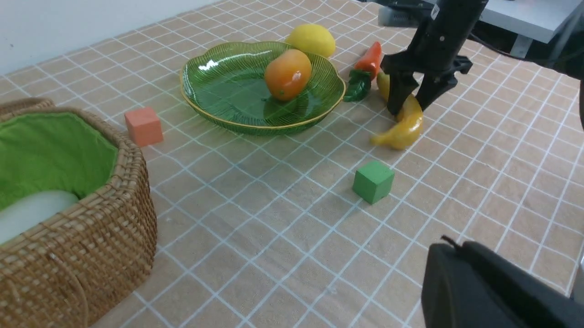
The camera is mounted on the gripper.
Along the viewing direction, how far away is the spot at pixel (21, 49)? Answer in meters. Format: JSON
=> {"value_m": 0.660}
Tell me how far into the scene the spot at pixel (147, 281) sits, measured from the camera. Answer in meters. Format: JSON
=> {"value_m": 0.422}
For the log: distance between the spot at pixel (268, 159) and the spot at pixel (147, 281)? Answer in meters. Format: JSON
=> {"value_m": 0.237}
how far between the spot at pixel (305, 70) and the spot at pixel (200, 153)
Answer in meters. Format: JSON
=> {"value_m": 0.210}
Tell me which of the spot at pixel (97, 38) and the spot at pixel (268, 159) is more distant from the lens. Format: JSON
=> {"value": "spot at pixel (97, 38)"}
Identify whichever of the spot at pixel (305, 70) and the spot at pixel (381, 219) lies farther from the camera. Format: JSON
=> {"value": "spot at pixel (305, 70)"}
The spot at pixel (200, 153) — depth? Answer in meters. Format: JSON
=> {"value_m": 0.582}
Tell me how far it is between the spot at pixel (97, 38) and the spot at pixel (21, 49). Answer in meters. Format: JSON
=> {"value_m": 0.132}
